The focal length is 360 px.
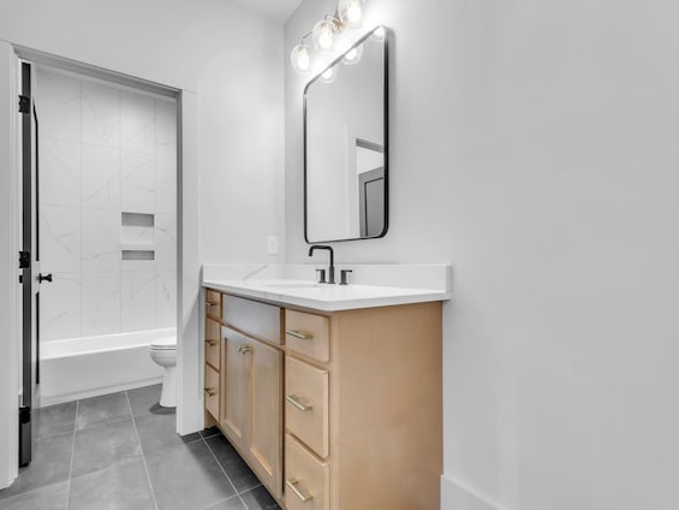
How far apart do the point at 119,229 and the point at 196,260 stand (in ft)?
5.33

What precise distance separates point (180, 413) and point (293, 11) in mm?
2492

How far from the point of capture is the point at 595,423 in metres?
0.93

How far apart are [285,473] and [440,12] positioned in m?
1.76

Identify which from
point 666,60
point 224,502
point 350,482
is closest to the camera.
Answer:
point 666,60

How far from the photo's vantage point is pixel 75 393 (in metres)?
2.50

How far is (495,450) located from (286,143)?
6.64 feet

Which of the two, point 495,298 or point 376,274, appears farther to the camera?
point 376,274

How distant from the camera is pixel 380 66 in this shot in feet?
5.27

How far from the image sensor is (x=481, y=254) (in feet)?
3.99

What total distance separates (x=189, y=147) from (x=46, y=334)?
82.7 inches

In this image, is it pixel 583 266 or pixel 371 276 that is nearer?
pixel 583 266

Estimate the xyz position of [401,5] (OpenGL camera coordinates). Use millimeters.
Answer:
(263, 1048, -1516)

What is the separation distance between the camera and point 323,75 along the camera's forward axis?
6.52ft

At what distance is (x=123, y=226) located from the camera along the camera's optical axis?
128 inches

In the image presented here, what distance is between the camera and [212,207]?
83.8 inches

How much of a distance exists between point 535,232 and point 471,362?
49 cm

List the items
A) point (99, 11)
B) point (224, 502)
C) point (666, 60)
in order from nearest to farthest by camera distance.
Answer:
point (666, 60), point (224, 502), point (99, 11)

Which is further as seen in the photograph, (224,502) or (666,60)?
(224,502)

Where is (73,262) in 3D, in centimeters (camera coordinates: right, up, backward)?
(-220, -6, -302)

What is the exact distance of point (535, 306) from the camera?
1.07 metres

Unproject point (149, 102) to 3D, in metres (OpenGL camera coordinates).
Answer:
(-1.77, 1.42, -3.39)

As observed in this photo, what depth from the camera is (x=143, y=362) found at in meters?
2.75
